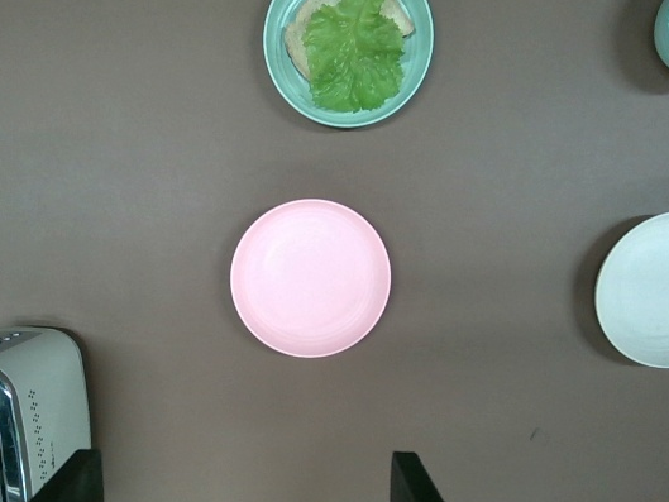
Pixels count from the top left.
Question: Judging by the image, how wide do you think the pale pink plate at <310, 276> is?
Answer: 20.0 cm

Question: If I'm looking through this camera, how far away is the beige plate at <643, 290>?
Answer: 61.1 cm

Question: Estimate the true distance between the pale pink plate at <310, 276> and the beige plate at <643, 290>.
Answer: 41.8 cm

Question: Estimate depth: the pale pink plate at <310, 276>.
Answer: 63.0 cm

